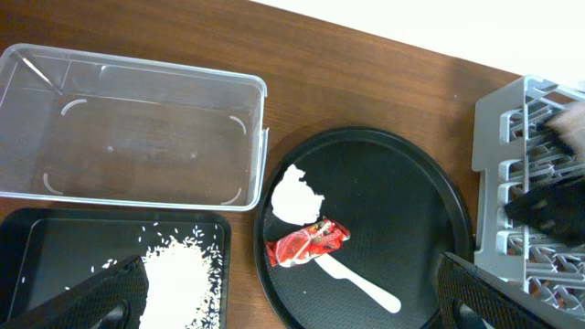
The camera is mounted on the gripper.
(1) Compute the distance along the gripper's forward axis from the finger tips to the round black tray at (x=393, y=199).
1. 168.5 centimeters
2. 78.0 centimeters
3. 36.1 centimeters
Solution: 3
(2) Give me the side offset to the round black tray at (x=393, y=199), measured from the fingertips.
1. right: 16.8 centimeters
2. left: 16.8 centimeters
Solution: 1
(3) Please estimate the fingertips' distance from the shallow black tray at (x=56, y=241).
1. 43.5 centimeters
2. 20.4 centimeters
Solution: 1
